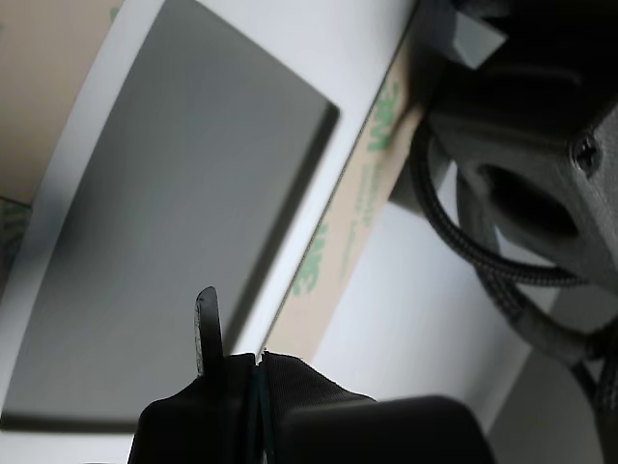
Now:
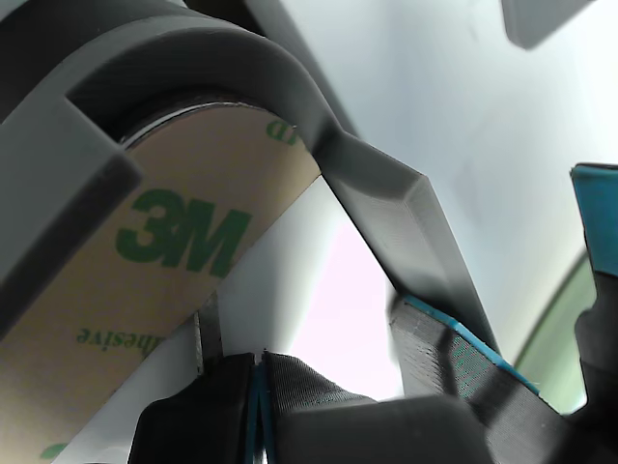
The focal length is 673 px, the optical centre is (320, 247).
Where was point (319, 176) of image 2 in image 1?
out of view
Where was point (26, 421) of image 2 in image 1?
out of view
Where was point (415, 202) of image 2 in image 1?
out of view
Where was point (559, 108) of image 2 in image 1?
out of view
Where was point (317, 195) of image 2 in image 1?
out of view
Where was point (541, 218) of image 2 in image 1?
out of view
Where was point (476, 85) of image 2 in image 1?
out of view
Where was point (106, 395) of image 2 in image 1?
out of view
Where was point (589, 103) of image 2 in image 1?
out of view
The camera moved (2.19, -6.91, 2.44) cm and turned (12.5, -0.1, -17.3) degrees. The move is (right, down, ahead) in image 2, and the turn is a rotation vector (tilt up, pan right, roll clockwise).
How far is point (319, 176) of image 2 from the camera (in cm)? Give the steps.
Same point in image 1: out of view, so can't triangulate
Estimated depth ≈ 11.6 cm
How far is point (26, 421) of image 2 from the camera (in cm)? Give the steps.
Same point in image 1: out of view, so can't triangulate
Estimated depth ≈ 9.6 cm
